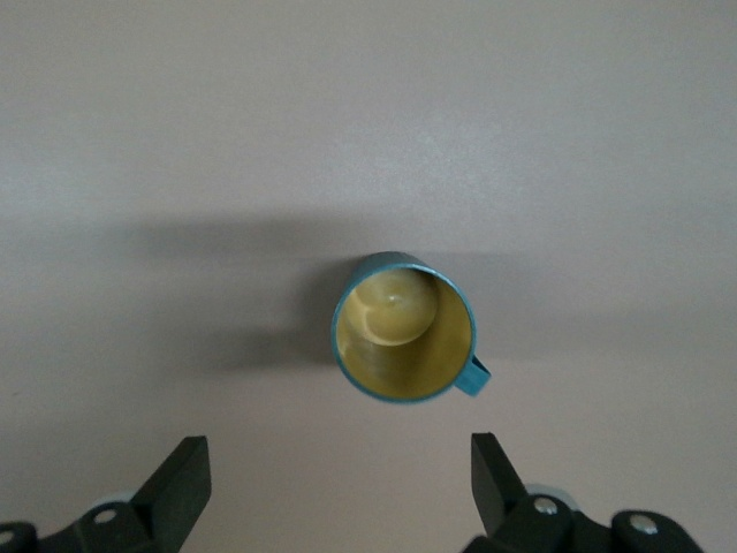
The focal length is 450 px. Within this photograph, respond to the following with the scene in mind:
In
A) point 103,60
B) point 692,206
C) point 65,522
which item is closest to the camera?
point 103,60

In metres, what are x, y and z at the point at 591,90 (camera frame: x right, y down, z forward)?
(0.159, -0.136, 0.319)

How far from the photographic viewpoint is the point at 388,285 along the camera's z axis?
1.101 feet

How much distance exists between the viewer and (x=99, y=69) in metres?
0.31

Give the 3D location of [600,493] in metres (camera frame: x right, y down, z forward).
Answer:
(0.195, 0.183, 0.375)

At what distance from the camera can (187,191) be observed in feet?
1.07

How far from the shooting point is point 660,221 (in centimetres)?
33.7

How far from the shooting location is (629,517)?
98mm

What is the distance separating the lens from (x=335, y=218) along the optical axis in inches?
13.06

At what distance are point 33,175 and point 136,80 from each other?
10.4 cm

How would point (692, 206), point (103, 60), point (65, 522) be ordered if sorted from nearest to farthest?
1. point (103, 60)
2. point (692, 206)
3. point (65, 522)

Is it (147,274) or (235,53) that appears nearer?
(235,53)

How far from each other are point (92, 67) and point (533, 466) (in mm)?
454

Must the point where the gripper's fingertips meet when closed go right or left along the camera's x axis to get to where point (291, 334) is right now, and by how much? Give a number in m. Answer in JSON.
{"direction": "left", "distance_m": 0.051}

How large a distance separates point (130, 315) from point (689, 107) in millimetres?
445

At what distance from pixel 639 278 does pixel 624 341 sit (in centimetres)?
5.2

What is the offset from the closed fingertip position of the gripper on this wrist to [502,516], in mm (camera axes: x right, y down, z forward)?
(44, 1, -51)

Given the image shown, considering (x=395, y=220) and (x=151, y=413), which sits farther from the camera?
(x=151, y=413)

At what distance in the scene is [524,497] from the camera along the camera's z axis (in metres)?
0.11

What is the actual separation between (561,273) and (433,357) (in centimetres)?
12.5

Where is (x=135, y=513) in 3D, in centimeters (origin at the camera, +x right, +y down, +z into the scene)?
(-5.8, 5.8, 10.8)

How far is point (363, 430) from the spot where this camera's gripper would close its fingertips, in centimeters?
20.7

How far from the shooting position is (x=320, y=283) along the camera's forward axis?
1.118 ft

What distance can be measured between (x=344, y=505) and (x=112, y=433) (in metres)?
0.20

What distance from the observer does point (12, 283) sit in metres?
0.34

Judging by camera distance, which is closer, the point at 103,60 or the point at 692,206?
the point at 103,60

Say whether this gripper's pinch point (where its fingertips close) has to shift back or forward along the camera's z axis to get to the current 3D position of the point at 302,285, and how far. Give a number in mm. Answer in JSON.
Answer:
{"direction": "forward", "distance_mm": 177}
